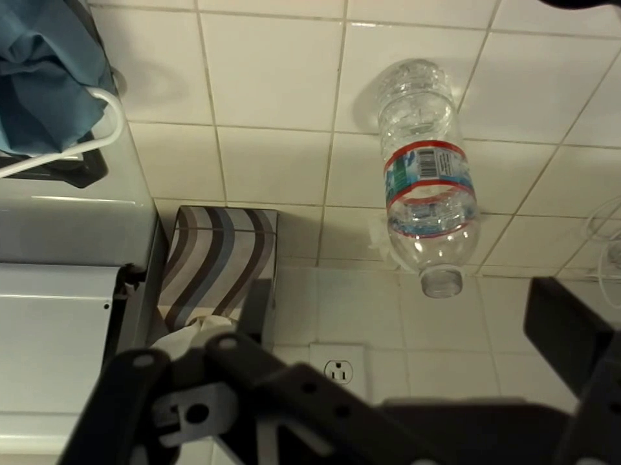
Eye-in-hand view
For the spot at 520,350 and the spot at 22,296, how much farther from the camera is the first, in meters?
about 0.121m

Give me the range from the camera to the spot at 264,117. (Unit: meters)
about 0.438m

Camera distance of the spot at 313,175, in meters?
about 0.504m

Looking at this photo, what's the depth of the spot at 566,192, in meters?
about 0.516m

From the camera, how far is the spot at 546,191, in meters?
about 0.515m

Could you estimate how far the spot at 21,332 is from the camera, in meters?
about 0.454m

